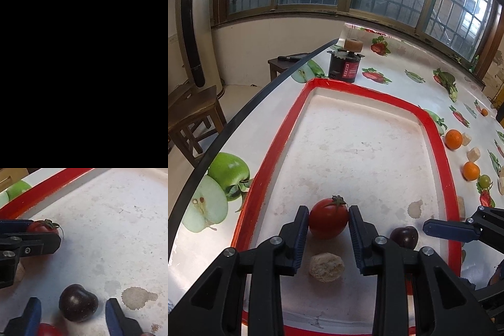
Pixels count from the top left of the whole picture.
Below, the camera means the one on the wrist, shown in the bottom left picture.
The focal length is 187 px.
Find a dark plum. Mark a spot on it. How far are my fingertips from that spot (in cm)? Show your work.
Where the fingertips would meet: pixel (73, 305), depth ≈ 12.9 cm
Dark plum: pixel (78, 303), depth ≈ 12.6 cm
Forward = object depth − fingertip depth = 12.6 − 12.9 = -0.3 cm
Right of the fingertips ≈ 0.4 cm
Down from the fingertips ≈ -0.3 cm
Distance = √(forward² + right² + down²) = √((-0.3)² + 0.4² + (-0.3)²) = 0.6 cm
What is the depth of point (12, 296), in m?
0.166
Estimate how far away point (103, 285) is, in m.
0.152
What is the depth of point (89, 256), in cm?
17.1
